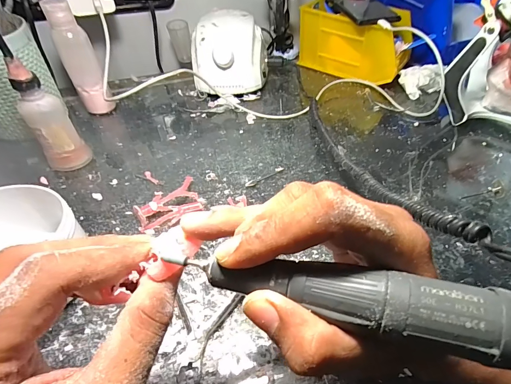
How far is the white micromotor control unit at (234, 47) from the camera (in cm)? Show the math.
Edge pixels: (231, 9), (231, 94)
True size ≈ 13.0 cm
Apparent size = 94 − 9 = 85 px
Focal length ≈ 320 px
Distance = focal length × true size ÷ apparent size = 320 × 13.0 ÷ 85 = 48.9 cm
